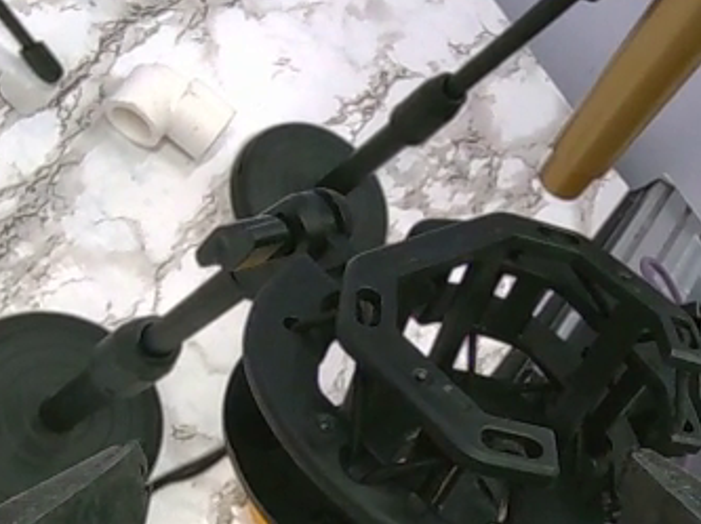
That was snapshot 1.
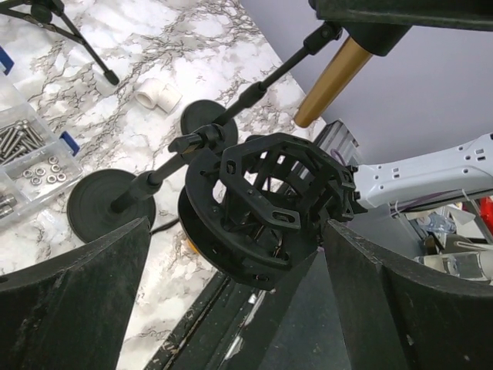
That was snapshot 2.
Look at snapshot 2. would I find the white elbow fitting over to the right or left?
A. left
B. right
A. left
